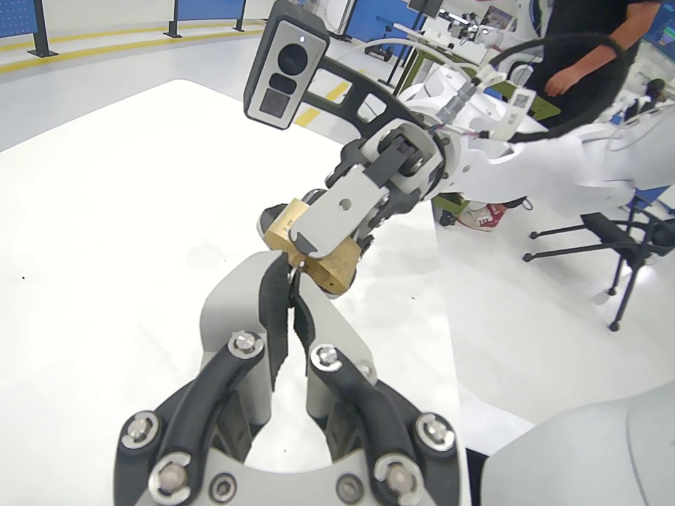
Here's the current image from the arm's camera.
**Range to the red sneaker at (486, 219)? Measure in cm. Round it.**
204 centimetres

